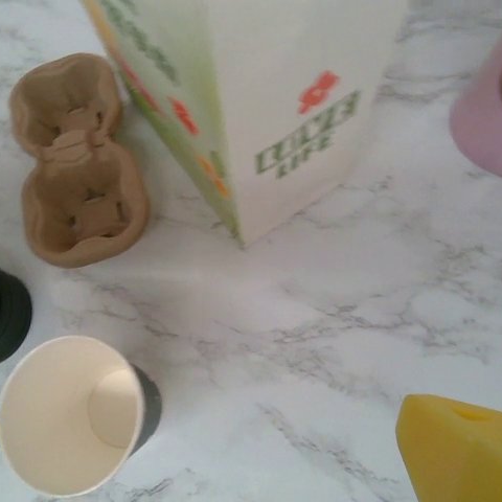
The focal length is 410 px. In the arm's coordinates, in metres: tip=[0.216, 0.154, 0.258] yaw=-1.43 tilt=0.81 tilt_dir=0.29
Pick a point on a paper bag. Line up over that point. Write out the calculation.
Paper bag: at (309, 94)
Spot straight below the gripper: (248, 413)
Offset right in the picture ~ 0.047 m
Offset up in the picture ~ 0.153 m
Picture right, in the arm's axes = (cos(yaw), sin(yaw)) = (cos(-1.43), sin(-1.43)) = (0.140, -0.990)
Picture up, in the arm's axes = (-sin(yaw), cos(yaw)) = (0.990, 0.140)
Move = offset right * picture right + offset up * picture up = 0.047 * (0.140, -0.990) + 0.153 * (0.990, 0.140) = (0.158, -0.025) m
Goal = tip + move = (0.216, 0.154) + (0.158, -0.025) = (0.374, 0.129) m
Distance to move = sqrt(0.158**2 + (-0.025)**2) = 0.160 m
Lined up already (within 0.02 m)? 0.160 >= 0.02, so no
